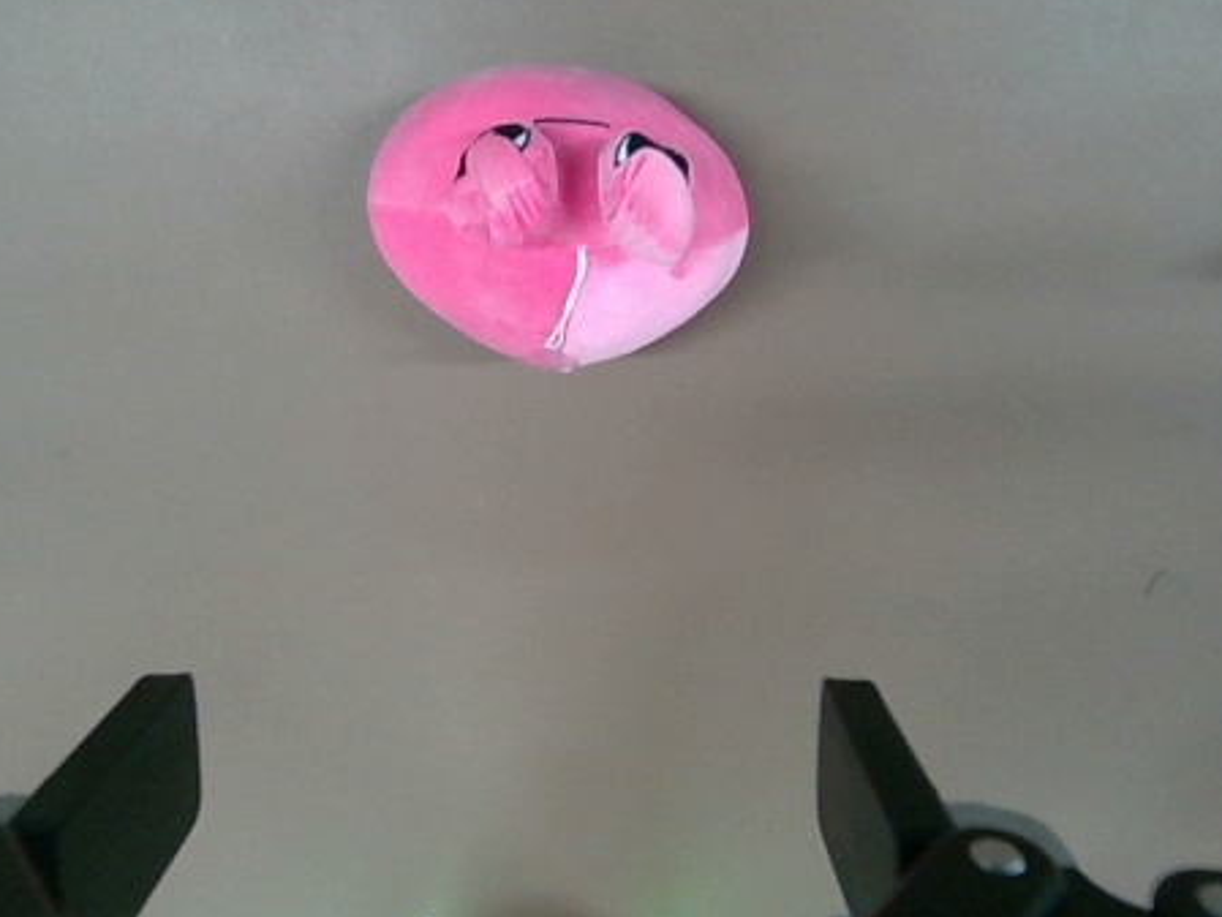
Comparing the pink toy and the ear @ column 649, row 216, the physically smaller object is the ear.
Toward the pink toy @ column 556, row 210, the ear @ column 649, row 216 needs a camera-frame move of 3.8 cm to the left, 0.5 cm up and 2.0 cm forward.
